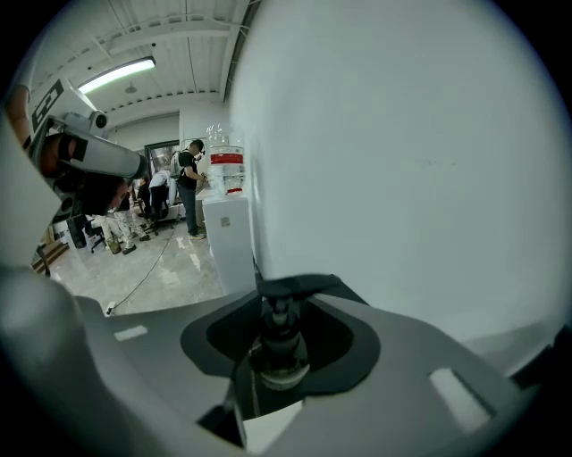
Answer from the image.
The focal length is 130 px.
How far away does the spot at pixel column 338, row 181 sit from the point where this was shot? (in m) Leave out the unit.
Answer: 0.285
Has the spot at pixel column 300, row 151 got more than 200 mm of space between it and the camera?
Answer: Yes.
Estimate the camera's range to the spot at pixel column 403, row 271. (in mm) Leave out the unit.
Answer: 181
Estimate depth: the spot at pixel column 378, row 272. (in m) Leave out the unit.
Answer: 0.227
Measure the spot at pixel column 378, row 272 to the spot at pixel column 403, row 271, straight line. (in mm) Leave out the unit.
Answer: 52
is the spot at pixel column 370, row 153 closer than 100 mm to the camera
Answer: No.
